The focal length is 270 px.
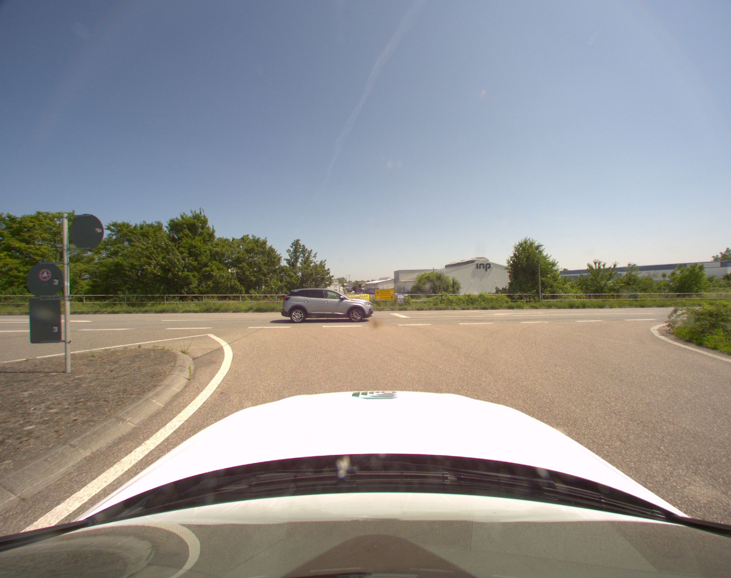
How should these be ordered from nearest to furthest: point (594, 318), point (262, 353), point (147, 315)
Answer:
point (262, 353), point (594, 318), point (147, 315)

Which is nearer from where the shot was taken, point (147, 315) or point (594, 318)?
point (594, 318)

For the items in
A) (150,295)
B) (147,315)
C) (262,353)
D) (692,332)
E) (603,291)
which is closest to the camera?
(262,353)

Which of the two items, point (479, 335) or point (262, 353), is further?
point (479, 335)

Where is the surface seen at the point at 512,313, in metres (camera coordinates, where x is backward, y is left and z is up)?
(-17.97, -9.33, -1.69)

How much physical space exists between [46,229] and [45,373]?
31.8 meters

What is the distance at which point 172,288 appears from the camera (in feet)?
81.1

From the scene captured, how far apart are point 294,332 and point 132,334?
544cm

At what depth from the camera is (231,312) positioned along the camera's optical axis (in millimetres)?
20511

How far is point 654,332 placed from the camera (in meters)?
9.32

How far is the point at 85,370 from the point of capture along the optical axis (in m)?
4.61

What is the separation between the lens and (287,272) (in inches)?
1043

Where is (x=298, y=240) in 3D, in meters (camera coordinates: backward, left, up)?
(-27.03, 7.15, 4.61)

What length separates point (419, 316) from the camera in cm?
1593

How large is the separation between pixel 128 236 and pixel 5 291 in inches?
367

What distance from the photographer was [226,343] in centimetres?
761

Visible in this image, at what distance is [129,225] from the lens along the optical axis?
86.8 ft

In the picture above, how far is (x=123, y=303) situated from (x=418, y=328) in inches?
996

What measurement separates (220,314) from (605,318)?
22620 millimetres

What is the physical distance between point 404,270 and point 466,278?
814 inches

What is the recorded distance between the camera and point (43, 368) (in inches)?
186

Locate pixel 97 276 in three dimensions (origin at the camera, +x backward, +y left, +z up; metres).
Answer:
(-25.26, 25.26, 0.98)

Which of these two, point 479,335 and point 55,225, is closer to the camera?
point 479,335
